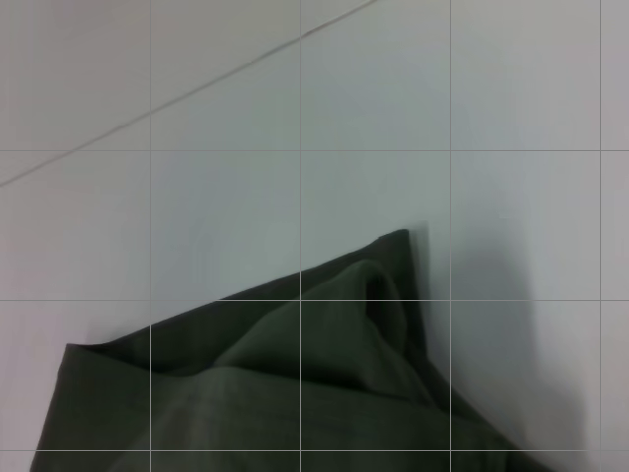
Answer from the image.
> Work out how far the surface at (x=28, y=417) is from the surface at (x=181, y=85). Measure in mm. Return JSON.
{"answer_mm": 246}
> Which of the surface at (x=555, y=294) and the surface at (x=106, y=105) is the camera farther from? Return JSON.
{"answer": "surface at (x=106, y=105)"}
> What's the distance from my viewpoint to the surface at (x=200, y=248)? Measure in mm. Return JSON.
{"answer_mm": 345}
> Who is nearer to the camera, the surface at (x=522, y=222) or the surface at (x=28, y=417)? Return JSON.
{"answer": "surface at (x=522, y=222)"}
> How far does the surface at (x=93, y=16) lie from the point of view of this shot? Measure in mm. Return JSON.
{"answer_mm": 515}
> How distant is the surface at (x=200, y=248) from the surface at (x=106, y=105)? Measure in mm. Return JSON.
{"answer_mm": 183}
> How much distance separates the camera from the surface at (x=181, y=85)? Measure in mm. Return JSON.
{"answer_mm": 407}
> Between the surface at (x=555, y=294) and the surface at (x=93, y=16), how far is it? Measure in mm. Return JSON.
{"answer_mm": 460}
